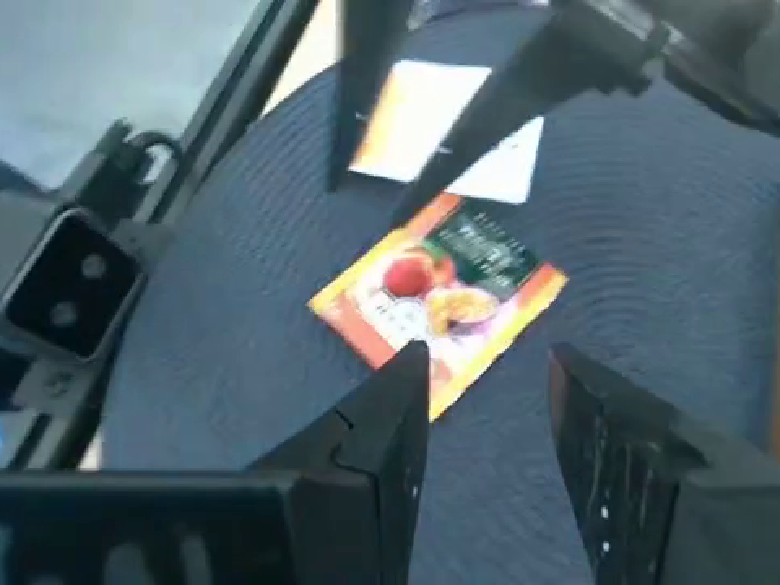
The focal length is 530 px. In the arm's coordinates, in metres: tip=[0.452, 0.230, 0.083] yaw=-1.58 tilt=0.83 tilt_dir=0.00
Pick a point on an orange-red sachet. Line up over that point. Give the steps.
Orange-red sachet: pixel (437, 290)
Where the gripper would land: (473, 451)
Error right in the picture ~ -0.013 m
Error up in the picture ~ 0.060 m
Picture right, in the arm's axes = (cos(yaw), sin(yaw)) = (cos(-1.58), sin(-1.58)) = (-0.009, -1.000)
Picture up, in the arm's axes = (-sin(yaw), cos(yaw)) = (1.000, -0.009)
Move = error right * picture right + error up * picture up = -0.013 * (-0.009, -1.000) + 0.060 * (1.000, -0.009) = (0.060, 0.012) m
Goal = tip + move = (0.452, 0.230) + (0.060, 0.012) = (0.512, 0.242) m
Distance to move = sqrt(0.060**2 + 0.012**2) = 0.061 m
Lined up before moving (within 0.02 m)? 0.061 >= 0.02, so no
